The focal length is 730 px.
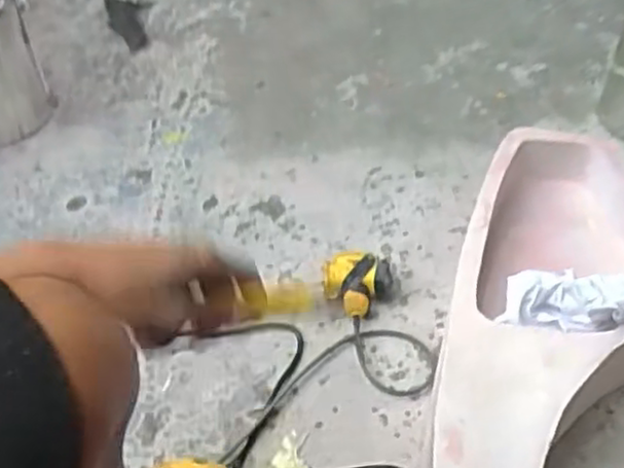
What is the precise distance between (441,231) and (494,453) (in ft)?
1.359

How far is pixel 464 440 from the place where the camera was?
27.48 inches

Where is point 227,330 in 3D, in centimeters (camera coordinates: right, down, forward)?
(-9.8, 11.6, 91.5)

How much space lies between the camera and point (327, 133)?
1203mm

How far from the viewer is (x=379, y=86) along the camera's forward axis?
1.273m

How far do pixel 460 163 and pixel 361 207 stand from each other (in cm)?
18.3

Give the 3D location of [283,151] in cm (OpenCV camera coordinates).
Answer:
(-4.3, -13.4, 118.5)

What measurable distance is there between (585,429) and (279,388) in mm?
363

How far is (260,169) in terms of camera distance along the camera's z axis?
1136 millimetres

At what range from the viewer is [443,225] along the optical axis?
1.052 meters

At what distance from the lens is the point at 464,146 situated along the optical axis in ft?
3.827

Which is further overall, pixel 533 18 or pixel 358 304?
pixel 533 18

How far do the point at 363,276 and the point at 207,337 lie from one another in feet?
0.676

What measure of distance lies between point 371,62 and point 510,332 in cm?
67.2

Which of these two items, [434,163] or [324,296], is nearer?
[324,296]

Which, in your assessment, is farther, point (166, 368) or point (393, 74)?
point (393, 74)

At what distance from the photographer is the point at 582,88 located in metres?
1.234

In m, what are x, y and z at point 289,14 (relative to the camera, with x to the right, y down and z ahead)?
(-0.041, -0.421, 1.389)

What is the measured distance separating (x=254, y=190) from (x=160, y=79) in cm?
32.9

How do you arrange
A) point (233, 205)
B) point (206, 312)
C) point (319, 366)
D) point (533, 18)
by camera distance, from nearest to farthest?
point (206, 312) → point (319, 366) → point (233, 205) → point (533, 18)

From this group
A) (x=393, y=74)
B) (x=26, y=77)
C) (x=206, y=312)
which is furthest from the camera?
(x=393, y=74)

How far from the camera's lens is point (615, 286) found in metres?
0.822

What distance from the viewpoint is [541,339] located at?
76.2 cm
